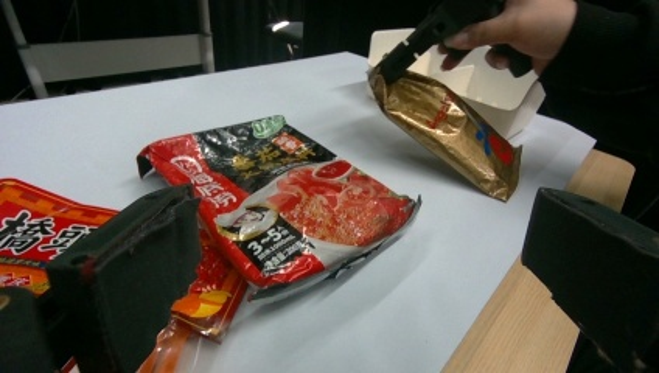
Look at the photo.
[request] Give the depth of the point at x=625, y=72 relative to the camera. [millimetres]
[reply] 285 mm
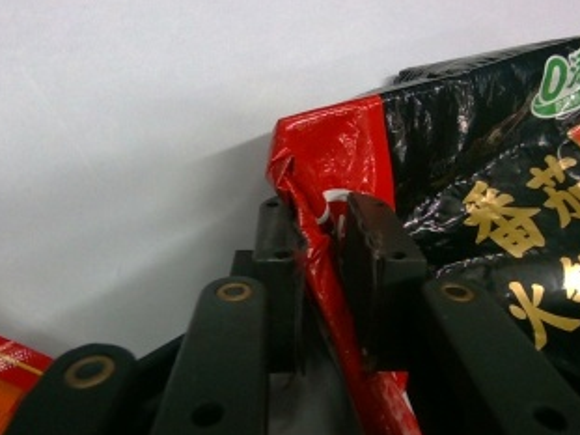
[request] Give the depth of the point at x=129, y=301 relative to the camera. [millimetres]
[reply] 96 mm
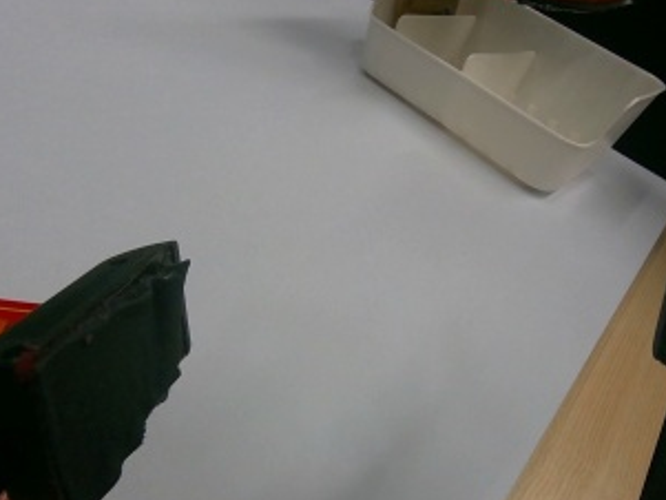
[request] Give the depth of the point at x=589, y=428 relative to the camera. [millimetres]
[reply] 237 mm
